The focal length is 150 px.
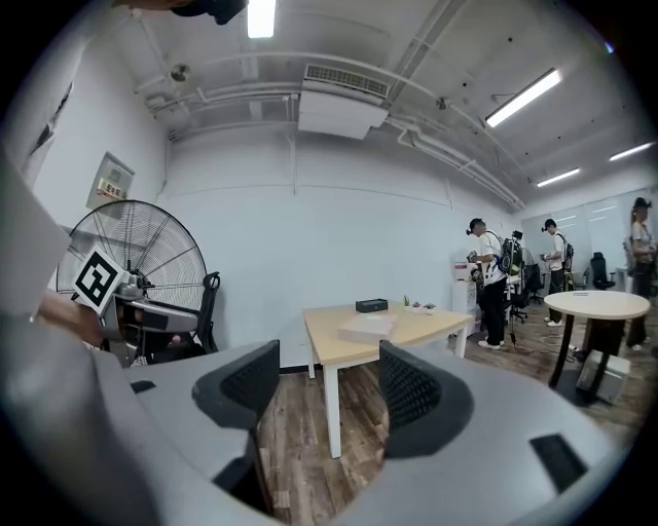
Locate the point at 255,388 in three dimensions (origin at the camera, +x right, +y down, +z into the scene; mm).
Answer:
(-38, 64, 63)

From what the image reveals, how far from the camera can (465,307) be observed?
177.7 cm

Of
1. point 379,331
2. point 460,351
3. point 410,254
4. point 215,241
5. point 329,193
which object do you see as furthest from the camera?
point 410,254

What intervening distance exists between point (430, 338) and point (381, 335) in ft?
1.001

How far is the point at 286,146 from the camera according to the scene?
161.5cm

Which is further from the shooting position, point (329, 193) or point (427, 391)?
point (329, 193)

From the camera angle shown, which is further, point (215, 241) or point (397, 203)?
point (397, 203)

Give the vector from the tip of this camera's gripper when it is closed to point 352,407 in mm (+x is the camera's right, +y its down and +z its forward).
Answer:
(182, 1044, 829)

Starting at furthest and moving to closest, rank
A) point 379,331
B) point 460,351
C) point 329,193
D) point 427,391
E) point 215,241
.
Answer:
1. point 329,193
2. point 215,241
3. point 460,351
4. point 379,331
5. point 427,391

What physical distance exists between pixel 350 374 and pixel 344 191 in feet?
6.699

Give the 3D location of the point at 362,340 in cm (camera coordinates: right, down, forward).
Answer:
(14.5, 33.4, 63.5)

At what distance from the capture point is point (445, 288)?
1.995 meters

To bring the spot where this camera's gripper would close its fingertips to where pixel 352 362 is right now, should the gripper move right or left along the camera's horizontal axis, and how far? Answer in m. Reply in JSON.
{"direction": "right", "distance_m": 0.098}

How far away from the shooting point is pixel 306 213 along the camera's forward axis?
1.614 metres

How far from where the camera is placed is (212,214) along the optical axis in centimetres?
138.9

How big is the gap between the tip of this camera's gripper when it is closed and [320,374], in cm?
171.7

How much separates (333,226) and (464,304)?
2.161 metres

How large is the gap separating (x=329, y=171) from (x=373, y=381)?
7.718ft

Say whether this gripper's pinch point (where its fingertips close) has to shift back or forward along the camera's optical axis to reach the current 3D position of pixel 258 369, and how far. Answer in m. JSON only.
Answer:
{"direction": "back", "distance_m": 0.038}

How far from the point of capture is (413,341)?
625 millimetres

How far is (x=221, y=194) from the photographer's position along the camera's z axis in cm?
142.1

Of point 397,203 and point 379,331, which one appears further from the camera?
point 397,203

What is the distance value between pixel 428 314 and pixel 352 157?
2016mm

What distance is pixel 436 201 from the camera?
82.74 inches

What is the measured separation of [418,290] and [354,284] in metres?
0.943

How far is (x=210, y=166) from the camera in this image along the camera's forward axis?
4.594 feet

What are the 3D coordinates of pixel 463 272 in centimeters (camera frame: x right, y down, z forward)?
(198.6, 11.7, 188.1)
